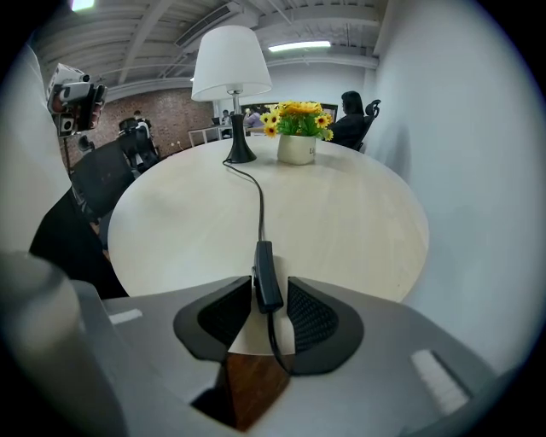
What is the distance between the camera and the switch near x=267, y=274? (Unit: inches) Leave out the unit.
4.0
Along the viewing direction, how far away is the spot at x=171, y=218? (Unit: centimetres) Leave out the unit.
16.9
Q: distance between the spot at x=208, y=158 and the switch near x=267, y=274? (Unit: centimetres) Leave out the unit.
45.1
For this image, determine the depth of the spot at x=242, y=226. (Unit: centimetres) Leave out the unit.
16.1
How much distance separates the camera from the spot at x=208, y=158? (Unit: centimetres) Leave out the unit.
40.1
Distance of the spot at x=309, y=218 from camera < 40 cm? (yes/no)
Yes.
